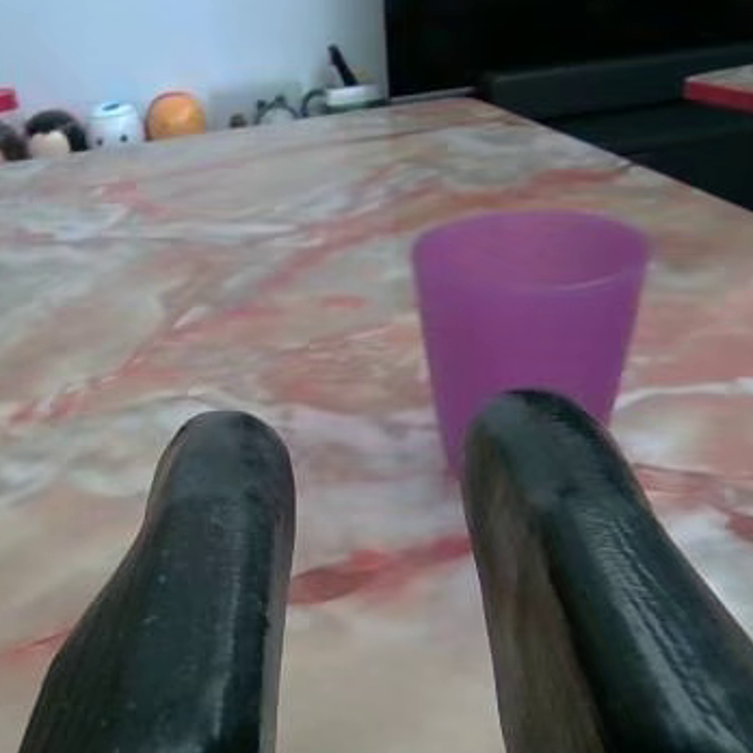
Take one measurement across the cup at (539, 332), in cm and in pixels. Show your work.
Physical size ≈ 6.3 cm
Opposite edges: (424, 351), (638, 317)
Size in the image = √((638 - 424)² + (351 - 317)²) = 217 px
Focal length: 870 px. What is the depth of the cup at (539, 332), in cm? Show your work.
Depth = focal length · physical size / size in the image = 870 · 6.3 / 217 = 25.3 cm
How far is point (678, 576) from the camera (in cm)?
6.7
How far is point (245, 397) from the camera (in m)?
0.368
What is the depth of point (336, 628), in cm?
24.2
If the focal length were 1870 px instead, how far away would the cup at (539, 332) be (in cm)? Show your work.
Depth = focal length · physical size / size in the image = 1870 · 6.3 / 217 = 54.3 cm
